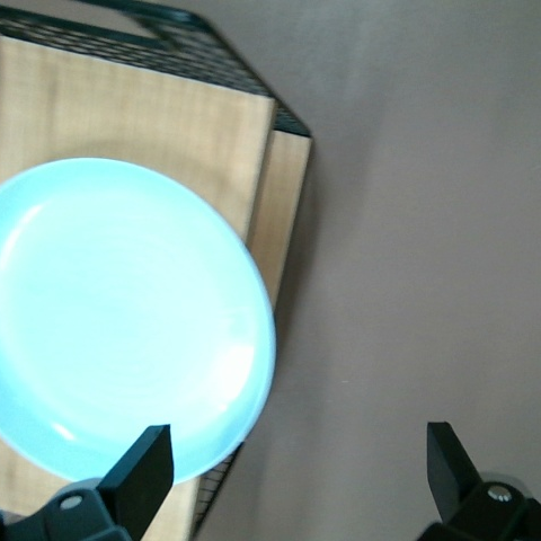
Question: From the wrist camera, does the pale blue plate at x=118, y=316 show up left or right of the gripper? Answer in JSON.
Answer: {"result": "left"}

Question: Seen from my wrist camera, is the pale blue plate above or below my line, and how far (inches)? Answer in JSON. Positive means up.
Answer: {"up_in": 1.0}

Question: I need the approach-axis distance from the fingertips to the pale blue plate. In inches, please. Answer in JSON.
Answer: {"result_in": 3.3}

